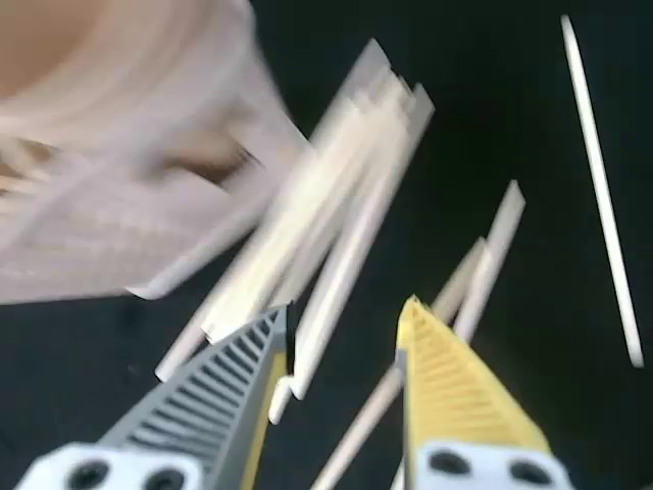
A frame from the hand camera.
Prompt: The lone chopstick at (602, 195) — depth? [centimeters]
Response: 25.7 centimeters

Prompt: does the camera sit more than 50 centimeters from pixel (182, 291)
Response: no

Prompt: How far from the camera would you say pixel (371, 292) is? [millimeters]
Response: 271 millimeters

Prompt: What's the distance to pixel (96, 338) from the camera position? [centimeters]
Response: 29.2 centimeters

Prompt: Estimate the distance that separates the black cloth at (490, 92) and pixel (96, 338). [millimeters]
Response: 282 millimeters

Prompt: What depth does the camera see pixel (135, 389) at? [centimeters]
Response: 28.6 centimeters

